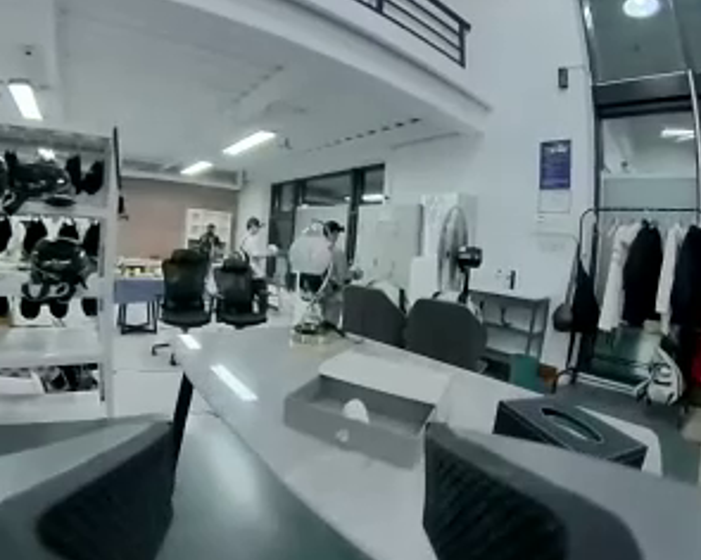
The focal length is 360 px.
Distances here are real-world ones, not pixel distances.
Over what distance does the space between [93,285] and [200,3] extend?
5.348 ft

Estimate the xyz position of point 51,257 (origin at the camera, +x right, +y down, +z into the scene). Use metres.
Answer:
(-1.495, -0.095, 1.429)

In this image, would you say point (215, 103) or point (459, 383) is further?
point (215, 103)

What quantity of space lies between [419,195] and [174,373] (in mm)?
3194

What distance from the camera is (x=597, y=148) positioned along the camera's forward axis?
2872 millimetres

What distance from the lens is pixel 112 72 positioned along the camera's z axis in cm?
252.1

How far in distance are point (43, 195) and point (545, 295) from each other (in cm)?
367.6

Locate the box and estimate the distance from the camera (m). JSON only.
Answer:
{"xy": [374, 409], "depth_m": 0.659}

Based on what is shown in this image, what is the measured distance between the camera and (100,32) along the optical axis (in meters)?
1.910

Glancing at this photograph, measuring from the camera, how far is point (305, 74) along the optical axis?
102.82 inches

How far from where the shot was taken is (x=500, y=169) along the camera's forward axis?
3.358 meters

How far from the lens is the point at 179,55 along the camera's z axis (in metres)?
2.411

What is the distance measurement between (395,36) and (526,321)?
103.68 inches

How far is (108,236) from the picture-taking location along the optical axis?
1523 millimetres

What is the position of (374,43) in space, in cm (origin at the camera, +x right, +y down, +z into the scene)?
(22.1, -173.8, 235.4)

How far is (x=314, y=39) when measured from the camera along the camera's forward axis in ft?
6.654

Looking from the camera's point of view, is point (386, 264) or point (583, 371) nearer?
point (583, 371)

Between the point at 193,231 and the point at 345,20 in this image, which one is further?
the point at 193,231
